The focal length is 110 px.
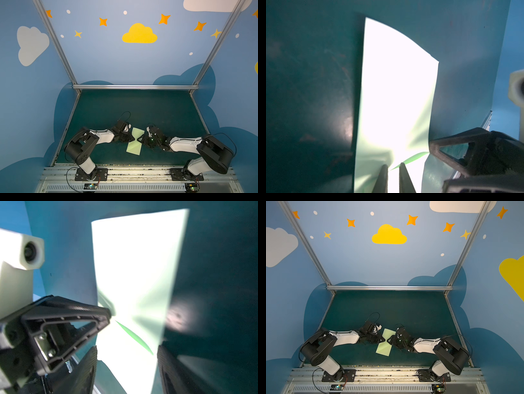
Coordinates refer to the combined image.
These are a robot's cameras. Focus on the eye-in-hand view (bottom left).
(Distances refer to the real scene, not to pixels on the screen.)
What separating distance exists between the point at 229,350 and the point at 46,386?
1.343ft

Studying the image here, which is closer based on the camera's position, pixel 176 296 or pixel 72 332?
pixel 176 296

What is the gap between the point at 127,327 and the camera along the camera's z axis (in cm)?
12.2

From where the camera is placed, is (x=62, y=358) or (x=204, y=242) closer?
(x=204, y=242)

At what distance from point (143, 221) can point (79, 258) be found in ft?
0.425

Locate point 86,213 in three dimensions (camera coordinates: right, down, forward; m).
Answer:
(-0.054, -0.099, 0.130)

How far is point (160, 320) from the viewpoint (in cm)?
9.3

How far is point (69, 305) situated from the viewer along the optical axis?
4.59 inches

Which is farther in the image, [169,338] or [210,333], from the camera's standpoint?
[169,338]

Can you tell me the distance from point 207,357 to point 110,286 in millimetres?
102

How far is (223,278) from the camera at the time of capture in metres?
0.059

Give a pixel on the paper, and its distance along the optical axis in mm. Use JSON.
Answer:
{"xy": [138, 268], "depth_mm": 93}

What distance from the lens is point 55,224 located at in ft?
0.711

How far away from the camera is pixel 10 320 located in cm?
8.7

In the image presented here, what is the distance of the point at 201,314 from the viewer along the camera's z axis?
7.1 centimetres

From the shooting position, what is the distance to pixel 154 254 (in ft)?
0.269

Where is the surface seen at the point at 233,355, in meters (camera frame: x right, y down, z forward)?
(0.059, 0.031, 0.065)
